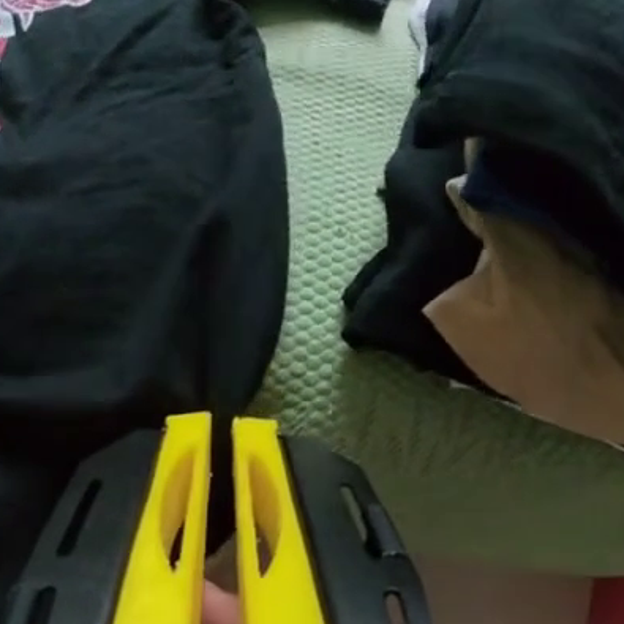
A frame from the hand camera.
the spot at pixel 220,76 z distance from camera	0.239 meters
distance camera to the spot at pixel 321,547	0.073 meters
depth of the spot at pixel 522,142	0.127 meters
